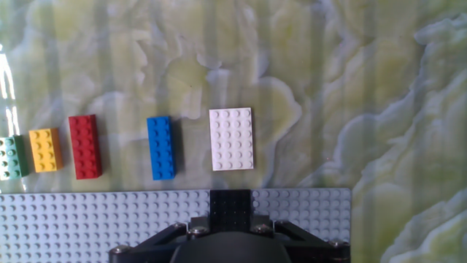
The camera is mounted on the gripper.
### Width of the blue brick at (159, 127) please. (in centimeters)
1.7 cm

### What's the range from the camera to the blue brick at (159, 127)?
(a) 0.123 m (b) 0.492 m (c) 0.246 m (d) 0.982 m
c

